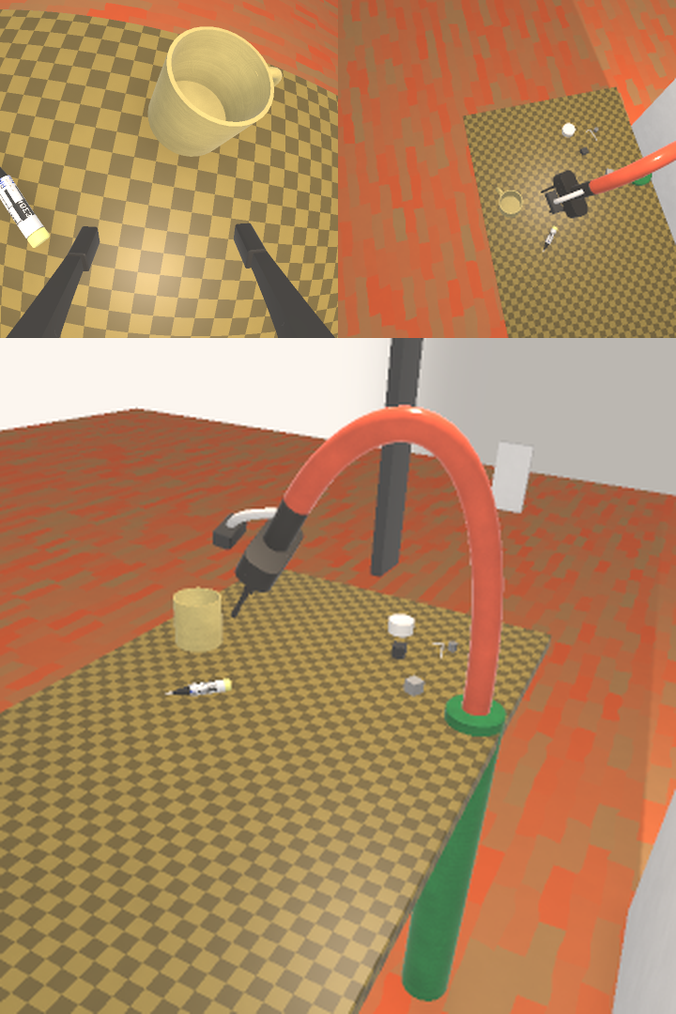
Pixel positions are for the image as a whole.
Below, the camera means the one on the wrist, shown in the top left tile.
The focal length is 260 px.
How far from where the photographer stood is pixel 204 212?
0.746ft

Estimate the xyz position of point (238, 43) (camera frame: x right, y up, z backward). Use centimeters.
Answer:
(5.4, 9.5, -17.5)

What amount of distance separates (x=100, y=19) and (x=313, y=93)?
274 millimetres

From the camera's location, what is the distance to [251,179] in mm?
244

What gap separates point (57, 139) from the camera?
0.210 meters

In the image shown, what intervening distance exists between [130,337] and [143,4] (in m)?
1.170

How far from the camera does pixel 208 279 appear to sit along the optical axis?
217 millimetres

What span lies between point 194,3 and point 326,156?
1.072 m

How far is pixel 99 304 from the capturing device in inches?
7.57

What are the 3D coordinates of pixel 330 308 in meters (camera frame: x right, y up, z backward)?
(0.200, -0.172, -0.241)

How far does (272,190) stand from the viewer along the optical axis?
0.812 feet

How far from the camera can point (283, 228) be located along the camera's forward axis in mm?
243

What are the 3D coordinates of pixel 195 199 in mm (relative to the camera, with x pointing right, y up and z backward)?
(24, -27, -228)

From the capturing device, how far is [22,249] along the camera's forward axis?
18.7 centimetres

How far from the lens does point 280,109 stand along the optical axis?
0.269 metres
